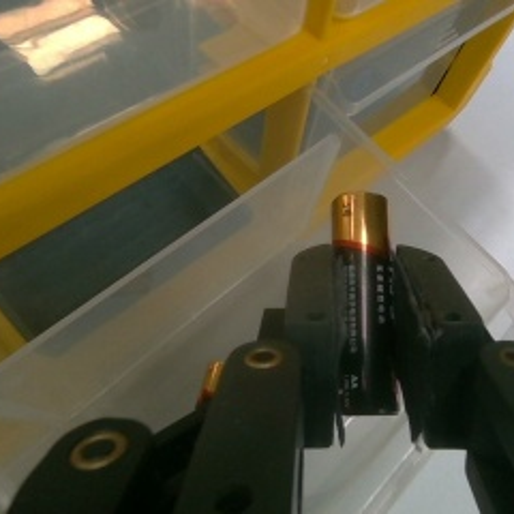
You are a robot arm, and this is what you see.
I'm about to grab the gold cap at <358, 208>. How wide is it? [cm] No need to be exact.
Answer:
1 cm
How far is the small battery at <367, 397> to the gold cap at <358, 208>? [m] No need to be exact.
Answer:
0.04 m
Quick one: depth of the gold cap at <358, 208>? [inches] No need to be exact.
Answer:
4 in
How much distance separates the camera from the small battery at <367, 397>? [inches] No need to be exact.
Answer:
3 in
